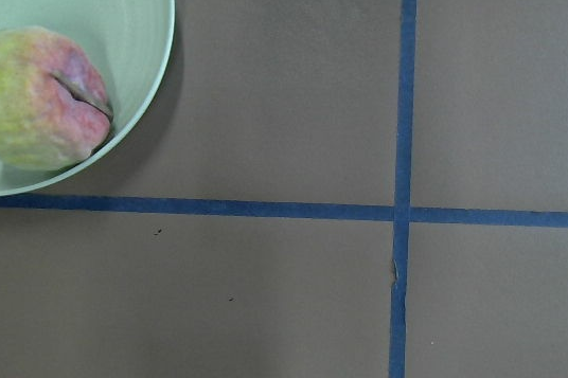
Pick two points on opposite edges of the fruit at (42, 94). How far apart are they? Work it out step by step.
Physical span ≈ 7.7 cm
Endpoints: (42, 28), (42, 169)
Span in the image = 169 - 28 = 141 px
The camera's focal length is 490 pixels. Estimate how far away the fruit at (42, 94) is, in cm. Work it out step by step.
Depth = focal length · physical span / span in the image = 490 · 7.7 / 141 = 26.8 cm
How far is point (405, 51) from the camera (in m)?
0.327
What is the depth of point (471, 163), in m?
0.324
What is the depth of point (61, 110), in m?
0.261
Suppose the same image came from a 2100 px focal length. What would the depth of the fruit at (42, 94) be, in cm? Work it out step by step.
Depth = focal length · physical span / span in the image = 2100 · 7.7 / 141 = 114.7 cm
